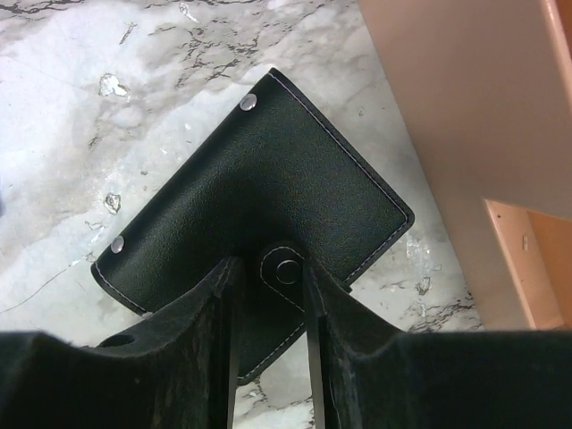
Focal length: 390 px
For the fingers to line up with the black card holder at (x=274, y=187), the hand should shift 0.1 centimetres to the right.
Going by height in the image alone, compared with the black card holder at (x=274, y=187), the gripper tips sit lower.
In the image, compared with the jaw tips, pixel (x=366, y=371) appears lower.
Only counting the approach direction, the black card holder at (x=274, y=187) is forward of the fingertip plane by 2.1 centimetres.
